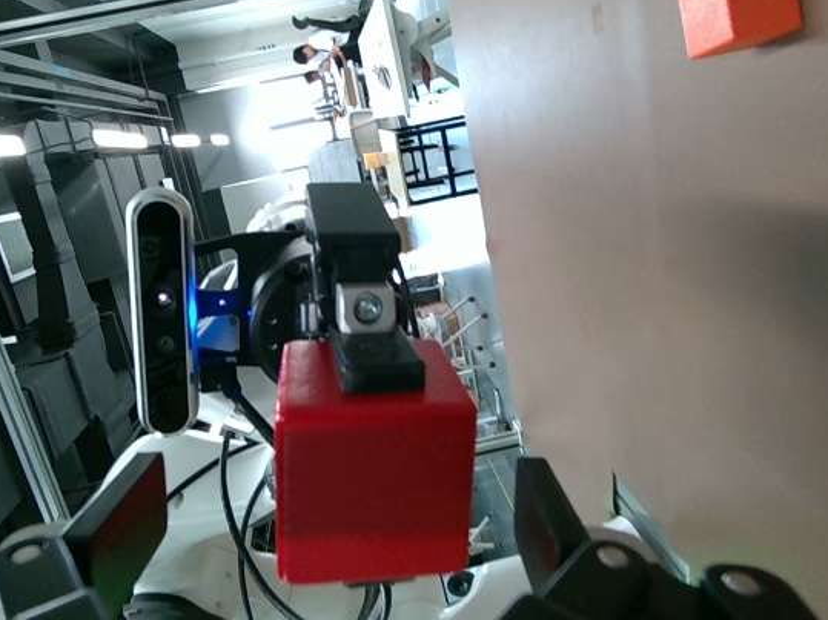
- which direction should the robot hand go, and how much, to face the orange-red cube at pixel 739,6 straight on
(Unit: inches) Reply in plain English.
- Correction is 9.4 inches to the right and 7.6 inches up.
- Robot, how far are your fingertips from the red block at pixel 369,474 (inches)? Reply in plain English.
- 1.1 inches in a straight line.
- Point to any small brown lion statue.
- I don't see the small brown lion statue anywhere in the frame.
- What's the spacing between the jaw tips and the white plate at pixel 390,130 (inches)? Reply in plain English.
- I can't spot any white plate.
